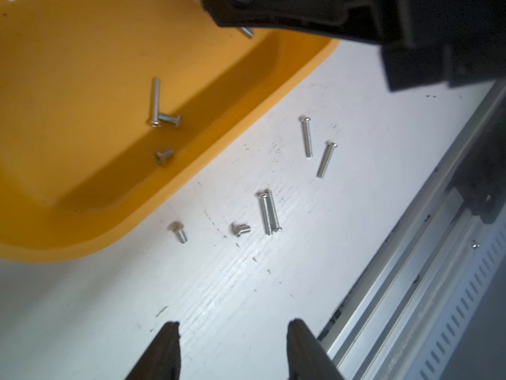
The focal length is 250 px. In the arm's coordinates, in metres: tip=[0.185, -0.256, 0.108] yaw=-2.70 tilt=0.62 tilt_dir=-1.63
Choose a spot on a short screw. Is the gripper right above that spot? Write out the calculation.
Short screw: pixel (176, 226)
Going straight down, the gripper lands at: (194, 269)
Error right in the picture ≈ -0.013 m
Error up in the picture ≈ 0.031 m
Picture right, in the arm's axes = (cos(yaw), sin(yaw)) = (cos(-2.70), sin(-2.70)) = (-0.904, -0.427)
Picture up, in the arm's axes = (-sin(yaw), cos(yaw)) = (0.427, -0.904)
Move = error right × picture right + error up × picture up = -0.013 × (-0.904, -0.427) + 0.031 × (0.427, -0.904) = (0.025, -0.022) m
Goal = tip + move = (0.185, -0.256) + (0.025, -0.022) = (0.210, -0.278) m
Distance to move = √(0.025² + (-0.022)²) = 0.033 m
Lined up (within 0.02 m)? 0.033 ≥ 0.02, so no
